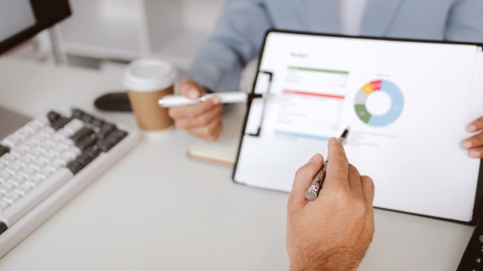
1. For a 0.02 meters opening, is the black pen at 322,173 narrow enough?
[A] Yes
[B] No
A
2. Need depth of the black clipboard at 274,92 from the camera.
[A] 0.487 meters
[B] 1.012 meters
B
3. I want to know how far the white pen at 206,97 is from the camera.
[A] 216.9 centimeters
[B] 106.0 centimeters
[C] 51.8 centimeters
B
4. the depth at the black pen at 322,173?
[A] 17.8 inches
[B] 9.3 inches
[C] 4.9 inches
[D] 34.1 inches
D
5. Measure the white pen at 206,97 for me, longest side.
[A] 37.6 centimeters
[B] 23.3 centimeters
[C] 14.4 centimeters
C
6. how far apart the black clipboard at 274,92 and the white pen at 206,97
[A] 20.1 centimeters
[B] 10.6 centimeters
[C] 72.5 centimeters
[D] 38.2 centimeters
B
